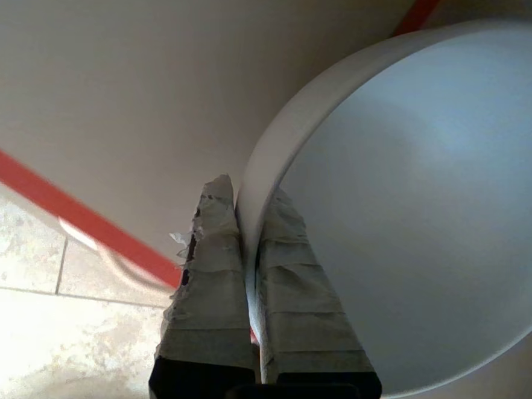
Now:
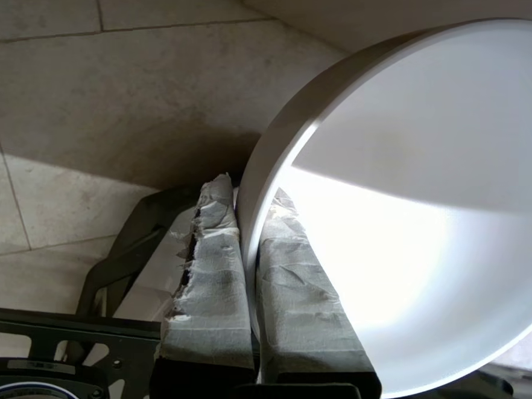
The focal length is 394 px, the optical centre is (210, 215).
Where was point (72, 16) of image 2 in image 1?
[33, 277]
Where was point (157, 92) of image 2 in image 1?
[89, 351]
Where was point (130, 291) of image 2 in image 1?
out of view
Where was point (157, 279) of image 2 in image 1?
out of view
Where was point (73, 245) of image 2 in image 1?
out of view
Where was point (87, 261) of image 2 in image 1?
out of view
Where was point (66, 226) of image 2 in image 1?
out of view
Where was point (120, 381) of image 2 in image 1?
out of view
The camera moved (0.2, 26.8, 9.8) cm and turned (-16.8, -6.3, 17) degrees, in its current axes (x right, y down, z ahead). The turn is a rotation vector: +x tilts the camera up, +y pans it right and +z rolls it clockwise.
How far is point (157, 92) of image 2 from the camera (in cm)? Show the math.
Match in image 1: (89, 351)
Lens distortion: small
Without the rotation = (89, 351) rotated by (16.8, 6.3, -17) degrees = (165, 251)
Disparity in y = 251 - 92 = 159 px
Pixels from centre = 251 - 215 = 36 px
Depth = (focal length · move down - pixels from centre · move ahead) / disparity = (394 · 26.8 - 36 · 9.8) / 159 = (10559.2 - 352.8) / 159 = 10206.4 / 159 = 64.2 cm
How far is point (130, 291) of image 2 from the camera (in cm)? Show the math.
Match in image 1: out of view, so can't triangulate
Estimated depth ≈ 49.4 cm
